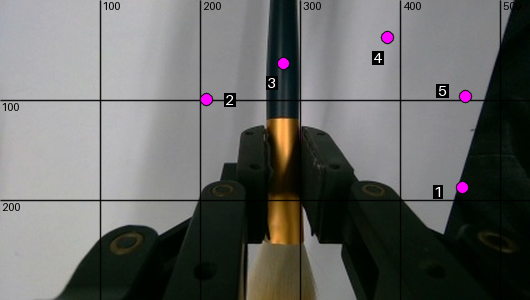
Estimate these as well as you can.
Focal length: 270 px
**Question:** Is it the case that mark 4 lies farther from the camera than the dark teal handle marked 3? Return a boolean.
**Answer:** True

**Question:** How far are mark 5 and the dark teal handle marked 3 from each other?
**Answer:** Approx. 13.5 centimetres.

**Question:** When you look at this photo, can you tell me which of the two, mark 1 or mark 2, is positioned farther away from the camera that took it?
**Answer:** Mark 1.

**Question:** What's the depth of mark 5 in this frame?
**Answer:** Approx. 16.0 centimetres.

